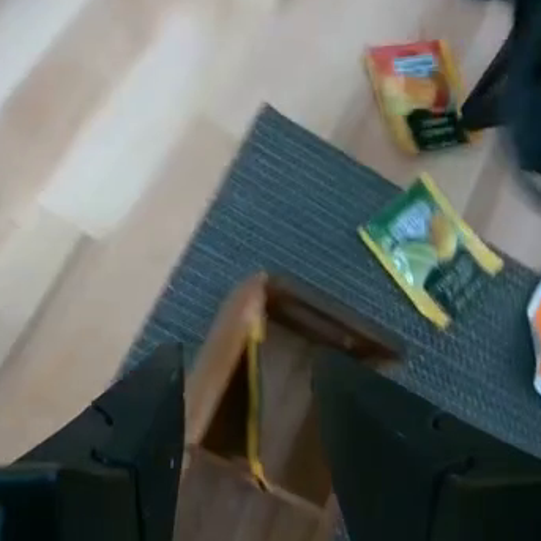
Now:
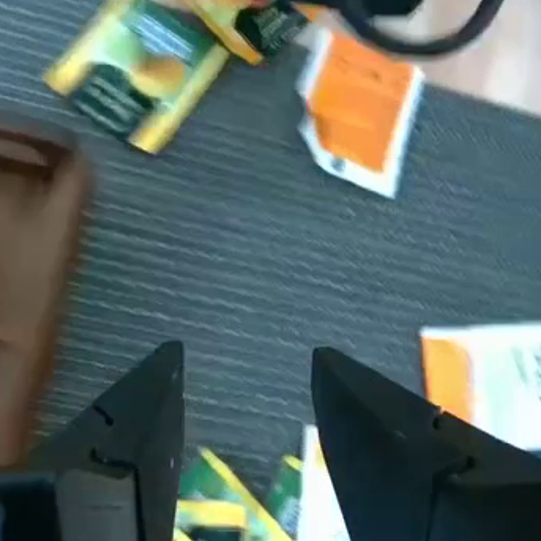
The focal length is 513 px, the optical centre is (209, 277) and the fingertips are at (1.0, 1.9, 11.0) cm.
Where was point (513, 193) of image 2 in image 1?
out of view
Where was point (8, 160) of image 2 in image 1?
[312, 331]
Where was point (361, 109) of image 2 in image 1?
out of view
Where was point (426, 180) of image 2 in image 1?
out of view
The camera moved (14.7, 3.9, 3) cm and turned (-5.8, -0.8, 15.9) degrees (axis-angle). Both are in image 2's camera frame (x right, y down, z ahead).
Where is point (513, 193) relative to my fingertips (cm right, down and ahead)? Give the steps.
Same point in image 1: out of view, so can't triangulate
Estimated depth ≈ 30.0 cm
Right of the camera ≈ 18.0 cm
Down from the camera ≈ -5.0 cm
Offset = (right, down, depth) − fingertips = (18.0, -5.0, 30.0) − (1.0, 1.9, 11.0) = (17.0, -6.9, 19.0) cm
Is that point where the fingertips would close? no
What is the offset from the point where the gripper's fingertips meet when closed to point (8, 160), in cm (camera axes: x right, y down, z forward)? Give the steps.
Same point in image 1: (312, 331)
Lens distortion: small
Corrected for the turn = (312, 331) rotated by (5.8, 0.8, -15.9) degrees = (323, 248)
Parallax in x = 323 − 8 = 315 px
Pixels from centre = 323 − 209 = 114 px
Depth = (focal length × move right − pixels from centre × move ahead) ÷ parallax = (513 × 14.7 − 114 × 3) ÷ 315 = (7541.1 − 342) ÷ 315 = 7199.1 ÷ 315 = 22.9 cm
Right of the camera = (x − centre x) × depth ÷ focal length = (8 − 209) × 22.9 ÷ 513 = -9.0 cm
Down from the camera = (y − centre y) × depth ÷ focal length = (160 − 277) × 22.9 ÷ 513 = -5.2 cm
Offset = (right, down, depth) − fingertips = (-9.0, -5.2, 22.9) − (1.0, 1.9, 11.0) = (-10.0, -7.1, 11.9) cm
Is that point where the fingertips would close? no
